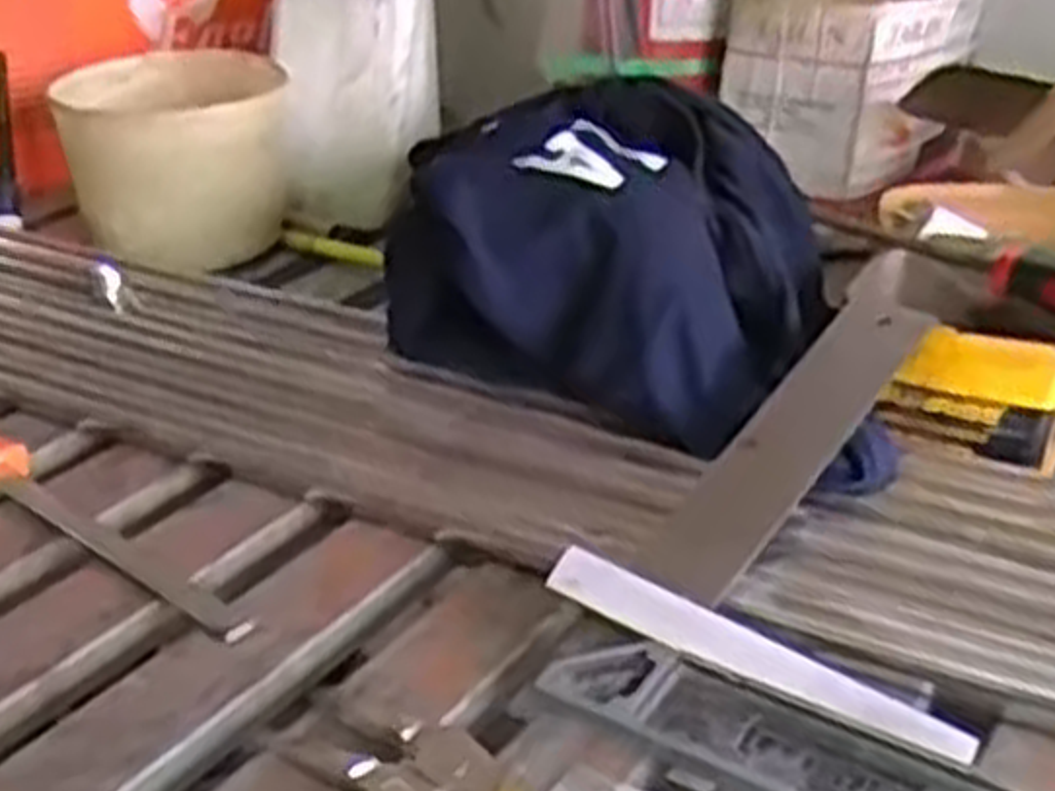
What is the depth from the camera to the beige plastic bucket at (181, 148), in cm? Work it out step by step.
Edges: (49, 109), (287, 109)
Physical span across the line of sight: about 16.9 cm
Span in the image = 287 - 49 = 238 px
Focal length: about 1480 px
Distance = focal length * physical span / span in the image = 1480 * 16.9 / 238 = 105.1 cm
